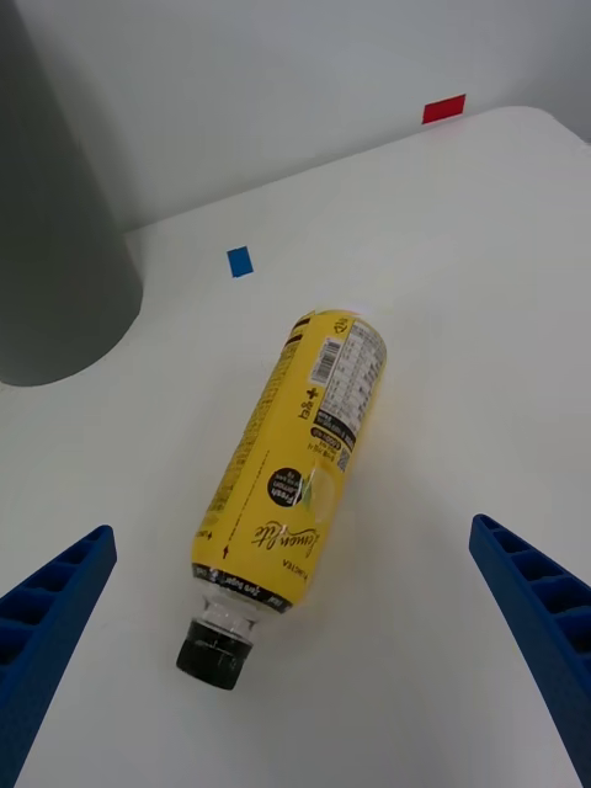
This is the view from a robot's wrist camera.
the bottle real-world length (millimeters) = 204
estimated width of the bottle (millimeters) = 60
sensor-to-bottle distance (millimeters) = 237
